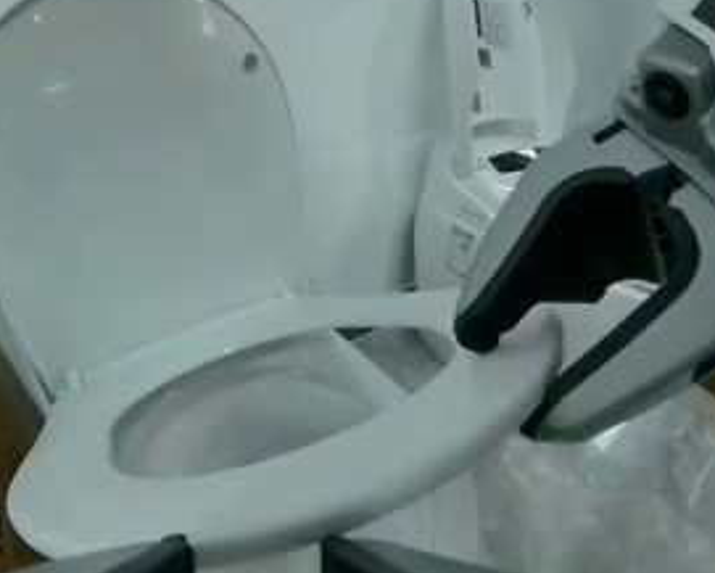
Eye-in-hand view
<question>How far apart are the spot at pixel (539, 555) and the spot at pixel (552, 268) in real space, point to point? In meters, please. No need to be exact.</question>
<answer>About 0.77 meters.</answer>
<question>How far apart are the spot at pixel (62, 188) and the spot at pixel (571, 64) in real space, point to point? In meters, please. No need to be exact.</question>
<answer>About 1.15 meters.</answer>
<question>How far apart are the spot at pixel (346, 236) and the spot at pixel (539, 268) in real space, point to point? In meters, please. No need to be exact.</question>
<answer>About 0.78 meters.</answer>
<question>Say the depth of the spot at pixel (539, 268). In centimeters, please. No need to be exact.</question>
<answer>The depth is 17 centimeters.</answer>
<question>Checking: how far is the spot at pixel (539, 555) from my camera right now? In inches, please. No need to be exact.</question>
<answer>Somewhere near 26 inches.</answer>
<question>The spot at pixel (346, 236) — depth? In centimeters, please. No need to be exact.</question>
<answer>The depth is 94 centimeters.</answer>
